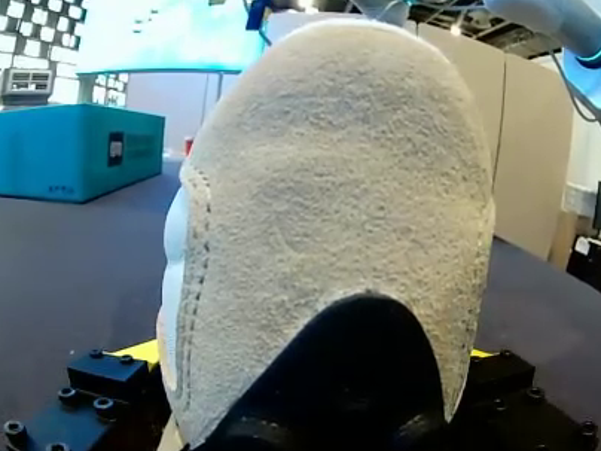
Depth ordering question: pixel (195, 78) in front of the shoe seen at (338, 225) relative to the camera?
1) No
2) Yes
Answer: 1
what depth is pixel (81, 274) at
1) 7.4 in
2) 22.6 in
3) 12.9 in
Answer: 1
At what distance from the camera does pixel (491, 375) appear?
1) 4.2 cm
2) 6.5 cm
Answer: 2
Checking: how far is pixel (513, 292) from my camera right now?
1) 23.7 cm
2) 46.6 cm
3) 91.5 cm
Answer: 1
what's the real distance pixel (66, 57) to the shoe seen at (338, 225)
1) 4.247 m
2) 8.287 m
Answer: 1
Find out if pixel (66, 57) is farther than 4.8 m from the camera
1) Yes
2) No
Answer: 2
